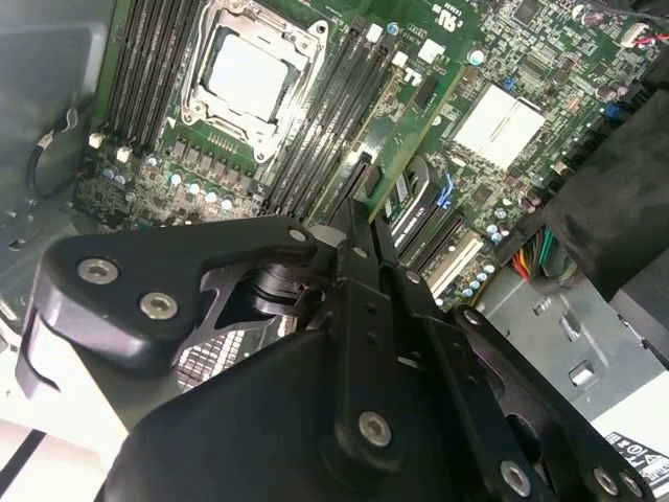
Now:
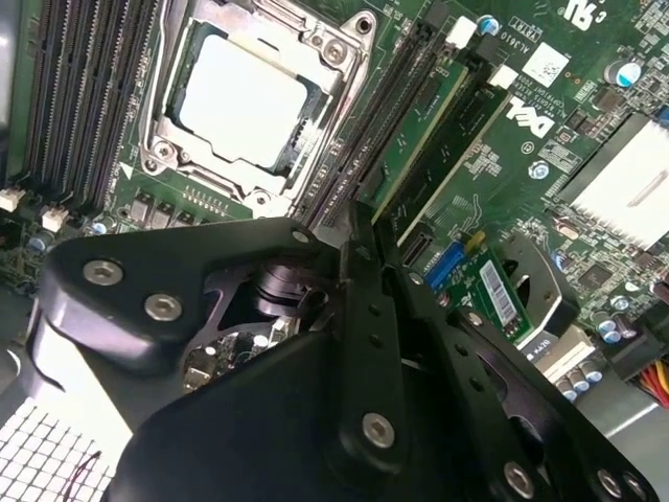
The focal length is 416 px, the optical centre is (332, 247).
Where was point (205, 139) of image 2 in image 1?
[224, 99]
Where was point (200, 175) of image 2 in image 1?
[220, 124]
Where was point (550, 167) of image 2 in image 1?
[442, 117]
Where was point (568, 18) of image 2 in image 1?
[441, 24]
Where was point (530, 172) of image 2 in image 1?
[431, 121]
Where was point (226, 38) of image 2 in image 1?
[238, 36]
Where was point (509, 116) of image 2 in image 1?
[413, 84]
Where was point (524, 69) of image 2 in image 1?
[419, 55]
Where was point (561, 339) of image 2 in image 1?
[462, 238]
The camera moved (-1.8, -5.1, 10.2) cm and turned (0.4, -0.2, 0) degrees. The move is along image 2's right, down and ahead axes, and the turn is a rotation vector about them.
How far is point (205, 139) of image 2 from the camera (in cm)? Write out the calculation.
Match in image 1: (224, 99)
Lens distortion: small
Without the rotation = (224, 99) rotated by (-0.4, 0.2, 0) degrees = (226, 102)
Disparity in y = 102 - 139 = -37 px
Pixels from centre = 102 - 247 = -145 px
Depth = (focal length * move down - pixels from centre * move ahead) / disparity = (416 * (-5.1) - (-145) * 10.2) / (-37) = (-2121.6 - (-1479)) / (-37) = -642.6 / (-37) = 17.4 cm
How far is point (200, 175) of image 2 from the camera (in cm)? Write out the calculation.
Match in image 1: (220, 124)
Lens distortion: small
Without the rotation = (220, 124) rotated by (-0.4, 0.2, 0) degrees = (222, 127)
Disparity in y = 127 - 175 = -48 px
Pixels from centre = 127 - 247 = -120 px
Depth = (focal length * move down - pixels from centre * move ahead) / disparity = (416 * (-5.1) - (-120) * 10.2) / (-48) = (-2121.6 - (-1224)) / (-48) = -897.6 / (-48) = 18.7 cm
